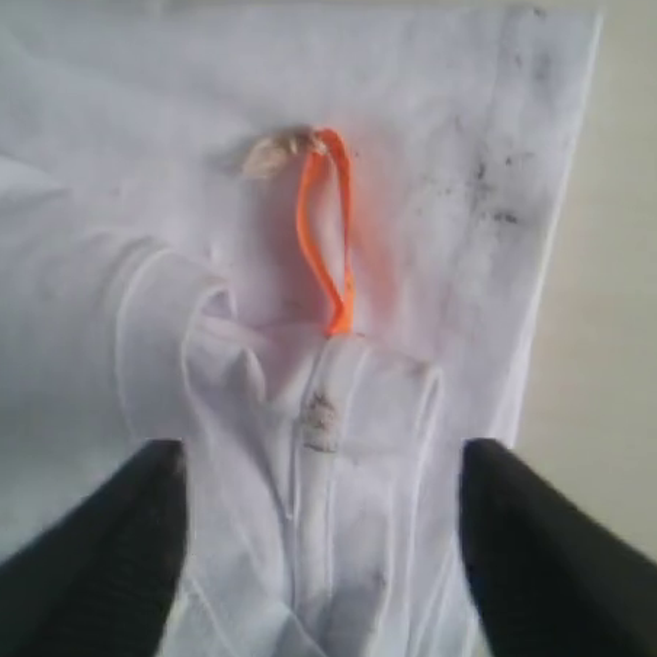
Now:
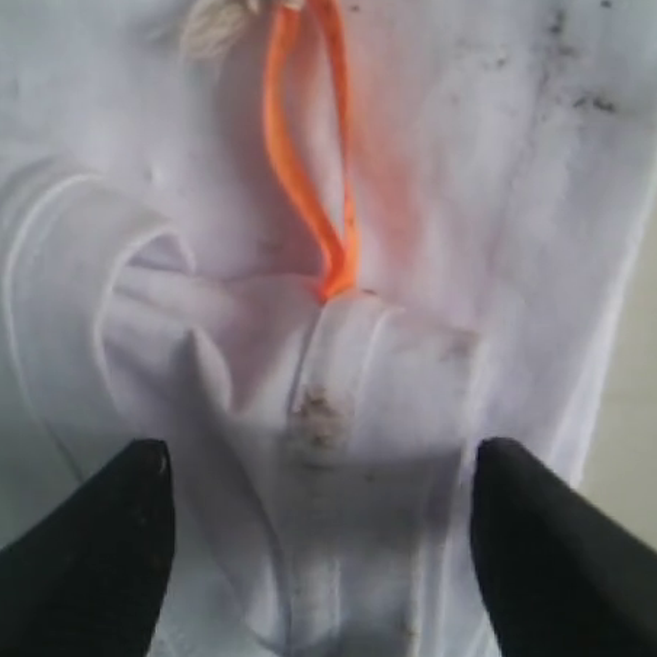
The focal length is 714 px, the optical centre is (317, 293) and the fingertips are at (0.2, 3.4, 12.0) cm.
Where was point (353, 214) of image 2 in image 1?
[351, 282]
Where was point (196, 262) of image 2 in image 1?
[238, 313]
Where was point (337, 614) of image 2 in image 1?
[331, 569]
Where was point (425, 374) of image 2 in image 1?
[395, 387]
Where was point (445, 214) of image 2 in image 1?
[413, 285]
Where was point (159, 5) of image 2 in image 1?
[229, 145]
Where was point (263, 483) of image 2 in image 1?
[279, 465]
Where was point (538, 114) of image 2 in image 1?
[472, 222]
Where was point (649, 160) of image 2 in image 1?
[539, 254]
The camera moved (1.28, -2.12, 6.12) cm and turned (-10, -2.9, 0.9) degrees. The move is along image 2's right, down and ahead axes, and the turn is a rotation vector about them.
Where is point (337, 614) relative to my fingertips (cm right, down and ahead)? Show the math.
In image 1: (331, 569)
Lens distortion: small
Without the rotation = (331, 569) rotated by (10, 2.9, -0.9) degrees = (369, 433)
Shift in y = 433 - 614 = -181 px
Pixels from centre = 433 - 293 = 140 px
Depth = (focal length * move down - pixels from centre * move ahead) / shift = (714 * (-2.12) - 140 * 6.12) / (-181) = (-1513.68 - 856.8) / (-181) = -2370.48 / (-181) = 13.1 cm
Right of the camera = (x - centre x) * depth / focal length = (337 - 317) * 13.1 / 714 = 0.4 cm
Down from the camera = (y - centre y) * depth / focal length = (614 - 293) * 13.1 / 714 = 5.9 cm
From the fingertips = (right, down, depth) - fingertips = (0.4, 5.9, 13.1) - (0.2, 3.4, 12.0) = (0.2, 2.5, 1.1) cm
Would the fingertips close on that exact spot? no
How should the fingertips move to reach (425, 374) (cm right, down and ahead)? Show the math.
In image 1: (395, 387)
Lens distortion: small
Without the rotation = (395, 387) rotated by (10, 2.9, -0.9) degrees = (432, 260)
Shift in y = 260 - 374 = -114 px
Pixels from centre = 260 - 293 = -33 px
Depth = (focal length * move down - pixels from centre * move ahead) / shift = (714 * (-2.12) - (-33) * 6.12) / (-114) = (-1513.68 - (-201.96)) / (-114) = -1311.72 / (-114) = 11.5 cm
Right of the camera = (x - centre x) * depth / focal length = (425 - 317) * 11.5 / 714 = 1.7 cm
Down from the camera = (y - centre y) * depth / focal length = (374 - 293) * 11.5 / 714 = 1.3 cm
From the fingertips = (right, down, depth) - fingertips = (1.7, 1.3, 11.5) - (0.2, 3.4, 12.0) = (1.5, -2.1, -0.5) cm
Would the fingertips close on that exact spot? no
